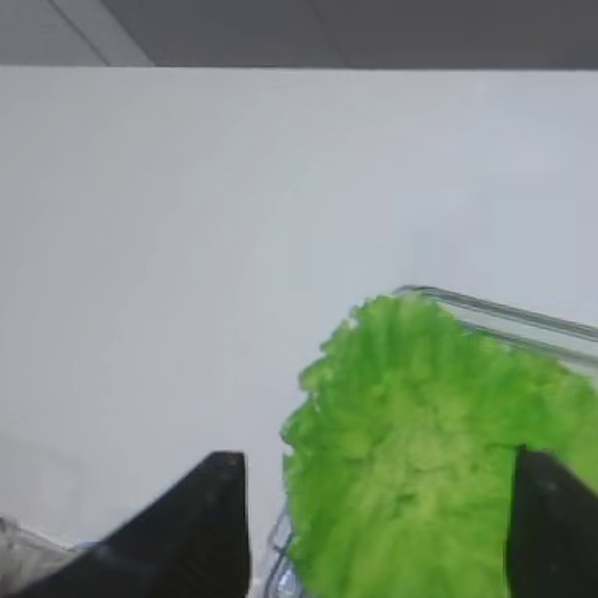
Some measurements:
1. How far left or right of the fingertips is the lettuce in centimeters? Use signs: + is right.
2.7
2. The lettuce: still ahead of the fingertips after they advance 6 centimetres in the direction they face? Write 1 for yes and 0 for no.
1
